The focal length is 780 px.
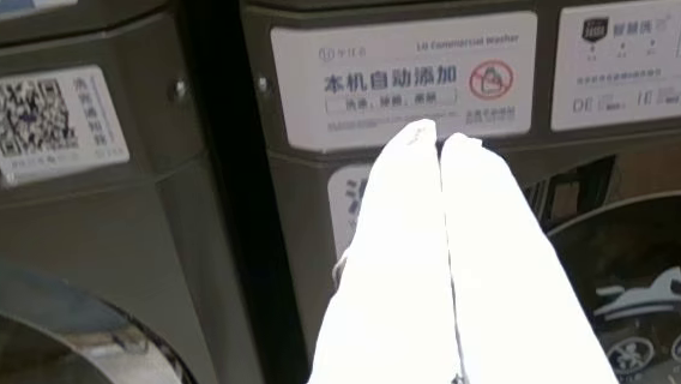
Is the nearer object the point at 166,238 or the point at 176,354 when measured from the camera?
the point at 166,238

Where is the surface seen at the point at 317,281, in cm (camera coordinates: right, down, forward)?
(-2.1, 8.3, 73.1)

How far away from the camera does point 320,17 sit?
21.86 inches

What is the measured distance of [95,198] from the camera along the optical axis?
0.647 metres

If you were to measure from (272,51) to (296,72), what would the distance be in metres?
0.023

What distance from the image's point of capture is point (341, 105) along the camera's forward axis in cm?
60.0

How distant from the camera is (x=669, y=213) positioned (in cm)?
71.4

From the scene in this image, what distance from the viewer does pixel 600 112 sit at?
0.614 meters

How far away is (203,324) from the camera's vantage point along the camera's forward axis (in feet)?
2.487

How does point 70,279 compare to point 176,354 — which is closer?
point 70,279

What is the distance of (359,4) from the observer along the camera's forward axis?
0.548 meters

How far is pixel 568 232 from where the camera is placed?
0.714 meters

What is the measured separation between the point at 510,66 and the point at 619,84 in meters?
0.089

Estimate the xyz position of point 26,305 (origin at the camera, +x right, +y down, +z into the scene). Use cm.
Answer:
(-28.1, 10.2, 71.5)

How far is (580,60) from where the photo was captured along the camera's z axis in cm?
58.2

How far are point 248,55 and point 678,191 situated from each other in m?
0.392

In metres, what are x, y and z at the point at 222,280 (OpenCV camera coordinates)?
(-0.110, 0.083, 0.744)

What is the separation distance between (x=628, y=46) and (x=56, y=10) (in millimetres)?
407

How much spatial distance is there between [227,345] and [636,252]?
41.0 centimetres

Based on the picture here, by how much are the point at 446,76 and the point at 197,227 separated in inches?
10.21
